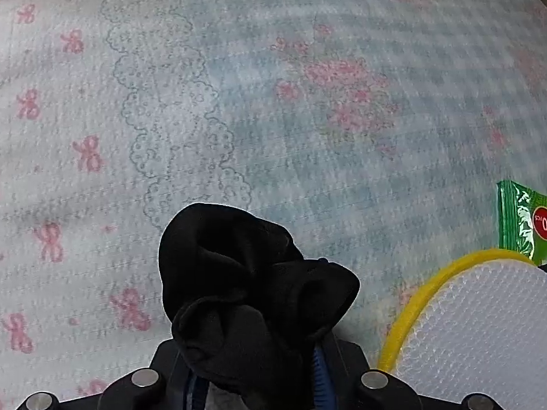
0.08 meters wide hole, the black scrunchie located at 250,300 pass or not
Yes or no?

Yes

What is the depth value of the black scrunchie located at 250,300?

0.095 meters

